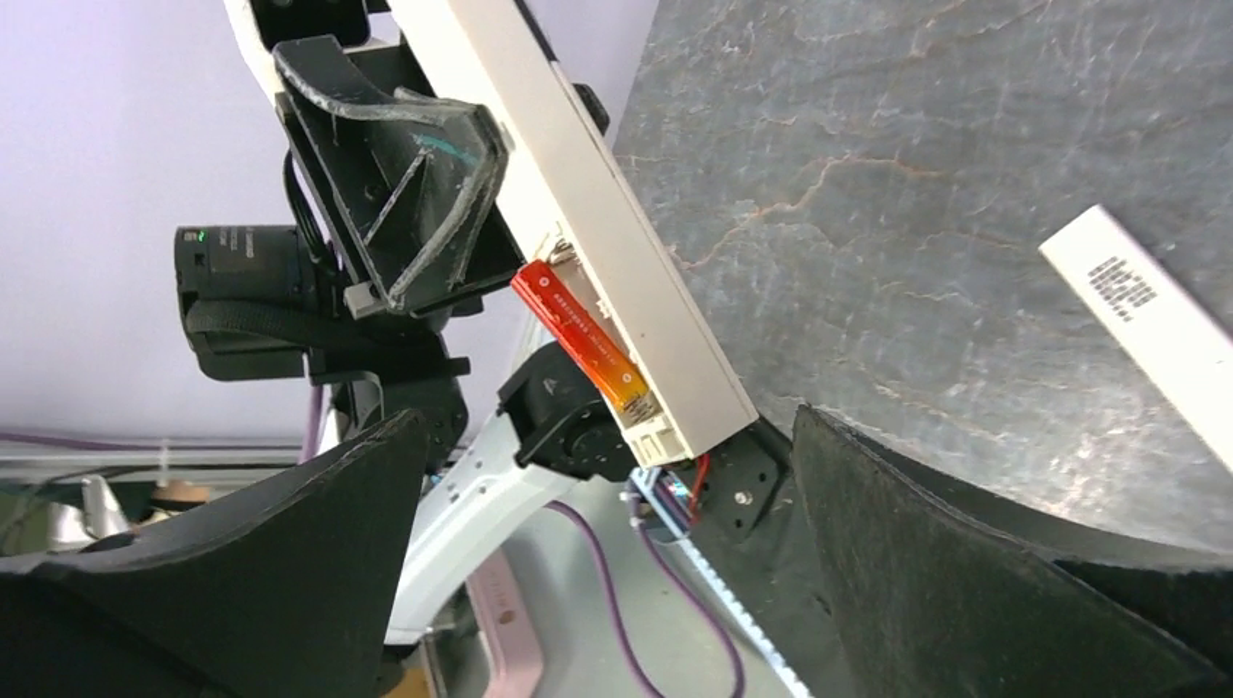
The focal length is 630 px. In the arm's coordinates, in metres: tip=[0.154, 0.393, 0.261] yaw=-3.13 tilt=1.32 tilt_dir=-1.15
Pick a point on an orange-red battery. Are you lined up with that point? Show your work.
Orange-red battery: at (582, 338)
Spot straight below the gripper: (639, 424)
Gap right in the image ≈ -0.004 m
Gap up in the image ≈ 0.021 m
Image right, in the arm's axes = (cos(yaw), sin(yaw)) = (cos(-3.13), sin(-3.13)) = (-1.000, -0.012)
Image up, in the arm's axes = (-sin(yaw), cos(yaw)) = (0.012, -1.000)
Move = gap right * image right + gap up * image up = -0.004 * (-1.000, -0.012) + 0.021 * (0.012, -1.000) = (0.004, -0.021) m
Goal = tip + move = (0.154, 0.393) + (0.004, -0.021) = (0.158, 0.372) m
Distance to move = sqrt(0.004^2 + (-0.021)^2) = 0.021 m
Lined up (within 0.02 m)? 0.021 >= 0.02, so no
